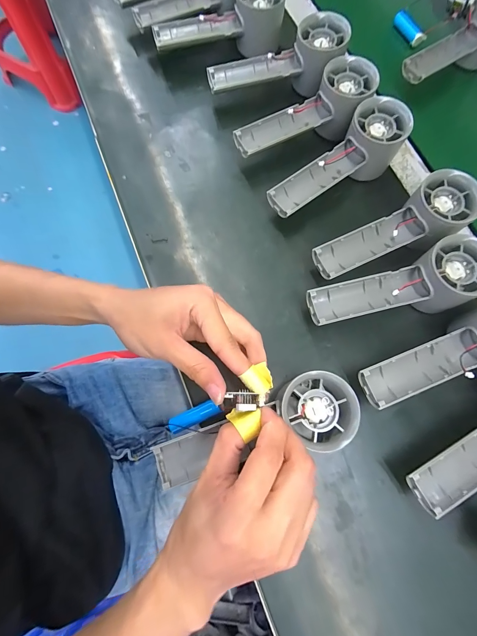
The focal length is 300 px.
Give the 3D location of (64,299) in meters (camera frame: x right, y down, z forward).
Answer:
(-0.149, -0.016, 0.256)

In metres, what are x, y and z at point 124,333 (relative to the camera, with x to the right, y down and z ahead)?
(-0.088, 0.012, 0.230)

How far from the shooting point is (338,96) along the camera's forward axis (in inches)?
12.38

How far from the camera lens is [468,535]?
0.25 meters

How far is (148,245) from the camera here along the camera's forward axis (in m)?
0.31

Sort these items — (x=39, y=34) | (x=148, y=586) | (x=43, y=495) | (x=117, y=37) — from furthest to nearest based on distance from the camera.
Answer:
(x=39, y=34) > (x=117, y=37) > (x=43, y=495) > (x=148, y=586)

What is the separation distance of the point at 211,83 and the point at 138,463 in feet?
1.56

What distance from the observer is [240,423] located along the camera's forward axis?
0.680 ft

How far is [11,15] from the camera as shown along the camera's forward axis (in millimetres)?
990

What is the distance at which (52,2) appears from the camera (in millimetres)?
426

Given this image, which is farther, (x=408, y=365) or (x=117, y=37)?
(x=117, y=37)

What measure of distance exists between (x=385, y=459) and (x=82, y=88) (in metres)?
0.52

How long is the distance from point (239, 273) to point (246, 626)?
2.462 ft

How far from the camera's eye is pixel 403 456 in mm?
261

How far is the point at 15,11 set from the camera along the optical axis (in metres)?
0.98

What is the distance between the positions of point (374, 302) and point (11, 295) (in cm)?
33.6

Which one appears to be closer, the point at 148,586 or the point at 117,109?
the point at 148,586

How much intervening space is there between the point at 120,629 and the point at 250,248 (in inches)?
12.77

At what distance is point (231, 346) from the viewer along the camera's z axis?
0.704ft

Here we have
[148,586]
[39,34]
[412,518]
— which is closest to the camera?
[148,586]

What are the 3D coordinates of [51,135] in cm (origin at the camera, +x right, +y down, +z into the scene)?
(-74.1, -72.4, 119.6)

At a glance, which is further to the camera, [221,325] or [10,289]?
[10,289]

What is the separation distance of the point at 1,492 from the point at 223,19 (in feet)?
1.84
